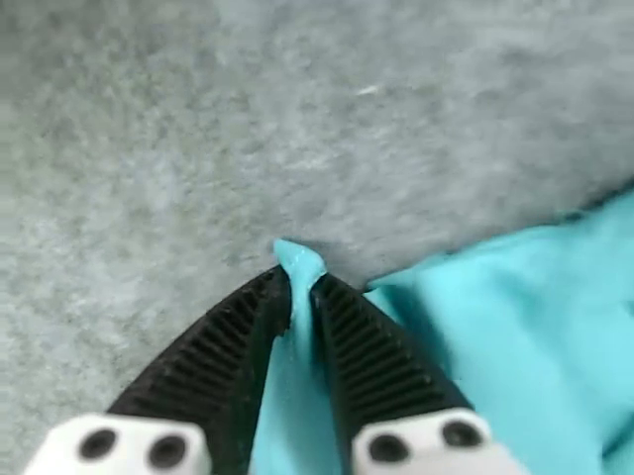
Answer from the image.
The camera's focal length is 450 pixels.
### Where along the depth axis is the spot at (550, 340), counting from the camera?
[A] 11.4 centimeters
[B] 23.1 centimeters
[A]

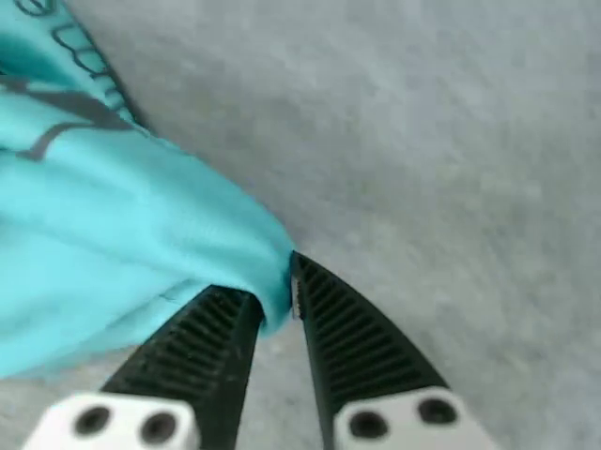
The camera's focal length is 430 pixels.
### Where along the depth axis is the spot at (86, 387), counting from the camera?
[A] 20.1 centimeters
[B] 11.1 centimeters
[A]

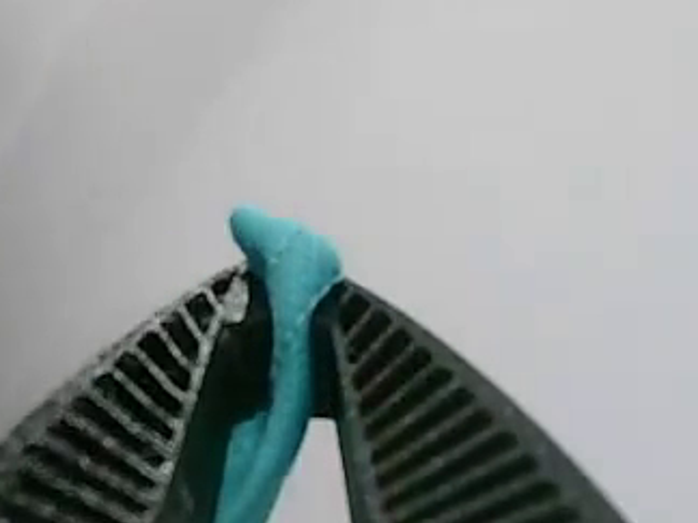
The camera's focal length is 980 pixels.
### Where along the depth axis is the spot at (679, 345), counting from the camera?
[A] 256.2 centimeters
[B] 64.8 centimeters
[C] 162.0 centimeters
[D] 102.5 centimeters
[B]

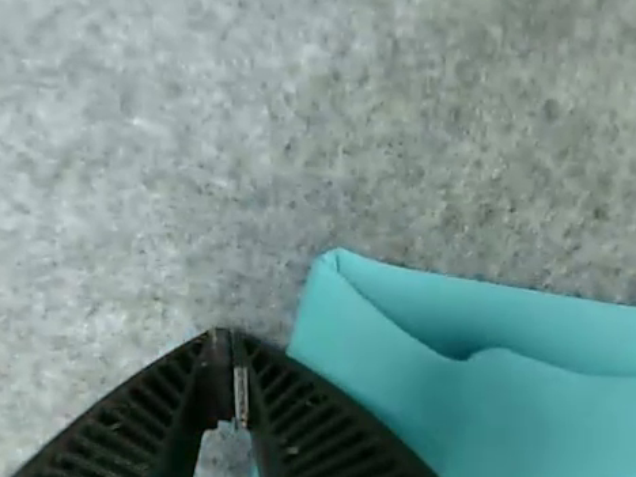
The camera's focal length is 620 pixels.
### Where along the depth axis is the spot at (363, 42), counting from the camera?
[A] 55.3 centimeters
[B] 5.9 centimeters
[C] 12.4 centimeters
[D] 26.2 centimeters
[C]

